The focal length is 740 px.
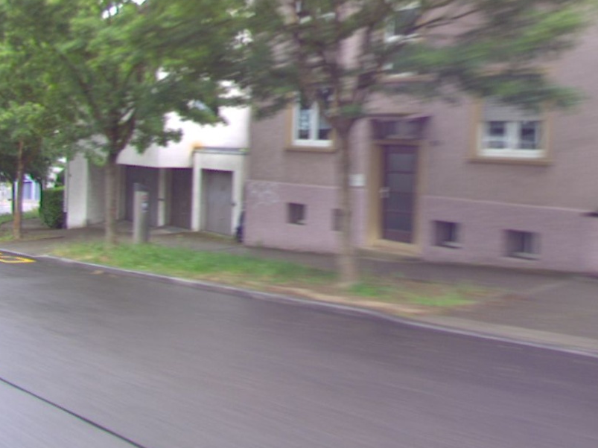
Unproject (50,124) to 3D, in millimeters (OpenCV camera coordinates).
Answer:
(-6670, -2689, 21982)

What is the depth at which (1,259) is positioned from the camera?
2149cm

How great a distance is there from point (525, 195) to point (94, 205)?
76.1ft

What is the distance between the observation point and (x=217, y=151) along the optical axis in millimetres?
27473

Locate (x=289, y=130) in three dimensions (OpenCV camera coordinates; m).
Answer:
(-0.21, -2.31, 19.14)

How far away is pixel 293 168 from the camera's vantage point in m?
19.1

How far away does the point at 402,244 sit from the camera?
53.3 ft

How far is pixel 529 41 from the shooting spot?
27.6 ft

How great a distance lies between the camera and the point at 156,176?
30.6 m

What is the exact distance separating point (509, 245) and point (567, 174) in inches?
76.1

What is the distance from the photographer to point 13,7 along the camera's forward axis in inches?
717

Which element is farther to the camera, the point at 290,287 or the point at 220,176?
the point at 220,176

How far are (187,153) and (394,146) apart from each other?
1201 cm

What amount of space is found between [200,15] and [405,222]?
853 centimetres

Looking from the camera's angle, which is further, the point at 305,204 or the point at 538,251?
the point at 305,204

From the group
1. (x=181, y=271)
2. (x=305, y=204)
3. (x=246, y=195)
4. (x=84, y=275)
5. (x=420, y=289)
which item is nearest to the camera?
(x=420, y=289)

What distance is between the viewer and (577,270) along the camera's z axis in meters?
12.6

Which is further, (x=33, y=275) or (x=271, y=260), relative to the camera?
(x=271, y=260)

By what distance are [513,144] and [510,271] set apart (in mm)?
2381

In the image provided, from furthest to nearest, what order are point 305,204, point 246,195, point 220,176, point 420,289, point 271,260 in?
point 220,176 > point 246,195 > point 305,204 > point 271,260 > point 420,289

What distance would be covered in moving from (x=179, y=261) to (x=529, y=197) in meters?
7.28

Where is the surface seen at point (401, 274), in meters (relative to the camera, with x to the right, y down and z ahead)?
(1.76, 0.86, 12.80)

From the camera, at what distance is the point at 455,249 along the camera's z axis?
49.0 ft
